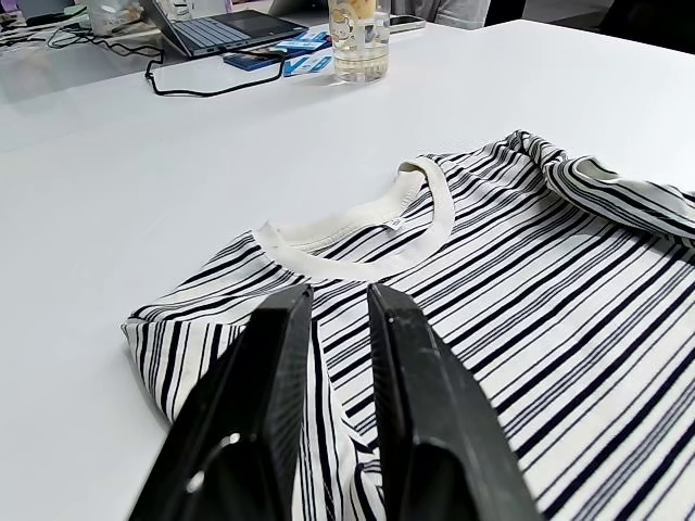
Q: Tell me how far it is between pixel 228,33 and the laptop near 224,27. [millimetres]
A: It comes to 57 millimetres.
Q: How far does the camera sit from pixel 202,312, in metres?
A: It's about 0.20 metres away.
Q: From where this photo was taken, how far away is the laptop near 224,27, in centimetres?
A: 71 centimetres from the camera.
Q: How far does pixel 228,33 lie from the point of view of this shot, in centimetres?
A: Close to 68 centimetres.
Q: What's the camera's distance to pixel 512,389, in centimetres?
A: Around 16 centimetres.
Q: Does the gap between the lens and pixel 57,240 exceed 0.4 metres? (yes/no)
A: No.
